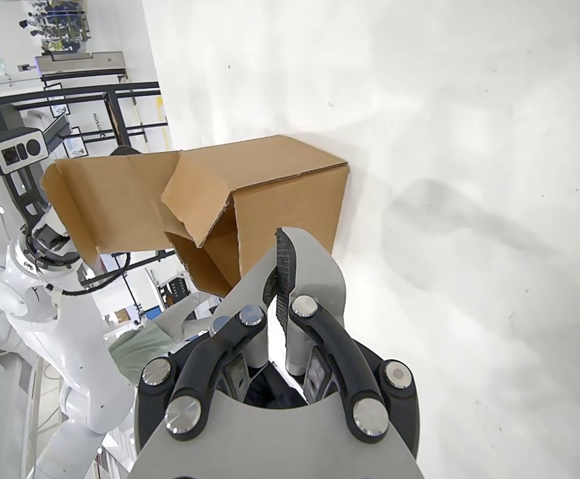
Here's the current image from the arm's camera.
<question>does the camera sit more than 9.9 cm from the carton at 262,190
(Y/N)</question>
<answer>Y</answer>
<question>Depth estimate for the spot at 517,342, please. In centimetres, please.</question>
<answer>10.7 cm.</answer>
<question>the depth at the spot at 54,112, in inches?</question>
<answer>I'd say 123.6 in.</answer>
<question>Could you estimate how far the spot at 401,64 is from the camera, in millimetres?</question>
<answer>Looks like 109 mm.</answer>
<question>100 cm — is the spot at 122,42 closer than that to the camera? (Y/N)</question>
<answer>N</answer>
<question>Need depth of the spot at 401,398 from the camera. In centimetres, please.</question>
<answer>6.3 cm.</answer>
